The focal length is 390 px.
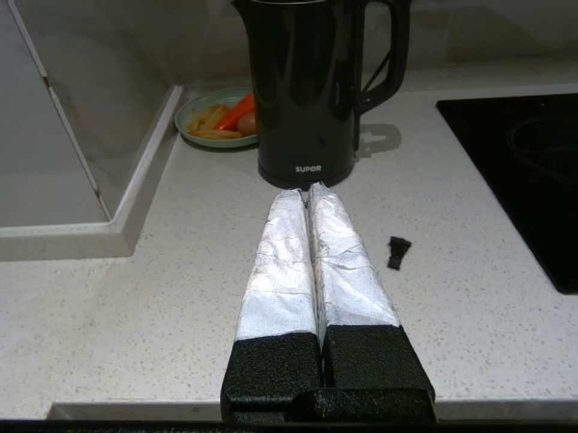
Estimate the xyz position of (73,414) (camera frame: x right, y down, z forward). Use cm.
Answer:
(-18.9, 17.3, 32.7)

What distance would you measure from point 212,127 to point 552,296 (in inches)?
20.66

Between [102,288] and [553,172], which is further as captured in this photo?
[553,172]

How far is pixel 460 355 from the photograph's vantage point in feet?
1.17

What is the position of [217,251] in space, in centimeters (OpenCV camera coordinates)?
(-8.6, 4.2, 46.3)

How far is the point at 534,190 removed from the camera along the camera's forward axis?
0.52 m

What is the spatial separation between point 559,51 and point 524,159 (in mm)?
322

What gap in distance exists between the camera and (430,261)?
0.44 metres

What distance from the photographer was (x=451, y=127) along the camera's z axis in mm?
654

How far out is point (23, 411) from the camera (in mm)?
319

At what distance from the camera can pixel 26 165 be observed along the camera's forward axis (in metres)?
0.39

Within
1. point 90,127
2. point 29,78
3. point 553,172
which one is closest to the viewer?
point 29,78

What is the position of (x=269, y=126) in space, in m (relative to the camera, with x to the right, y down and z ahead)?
(-0.026, -0.116, 0.507)

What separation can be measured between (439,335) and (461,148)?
1.122ft

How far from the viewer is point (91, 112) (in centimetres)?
41.2

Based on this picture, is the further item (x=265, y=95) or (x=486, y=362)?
(x=265, y=95)

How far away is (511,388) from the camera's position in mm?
333

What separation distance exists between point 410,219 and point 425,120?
0.26m

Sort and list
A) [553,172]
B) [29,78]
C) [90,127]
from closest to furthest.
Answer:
[29,78]
[90,127]
[553,172]

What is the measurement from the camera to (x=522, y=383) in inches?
13.24

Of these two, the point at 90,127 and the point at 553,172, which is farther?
the point at 553,172

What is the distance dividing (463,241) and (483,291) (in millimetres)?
74

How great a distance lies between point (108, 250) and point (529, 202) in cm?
52.2
